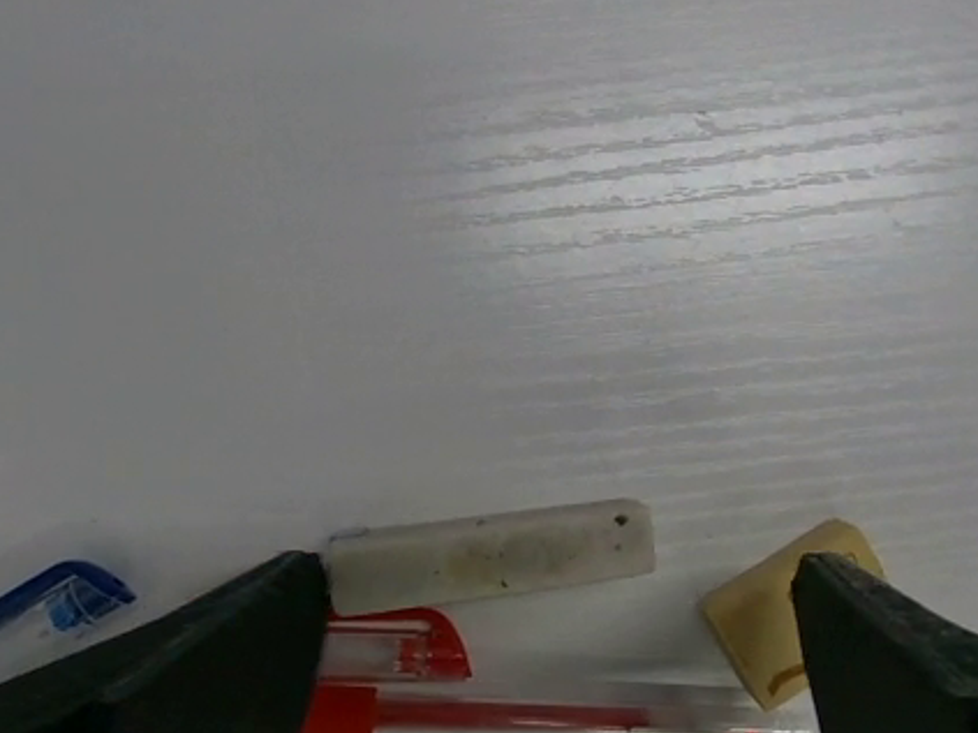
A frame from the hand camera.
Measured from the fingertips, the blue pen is 3.4 inches away.
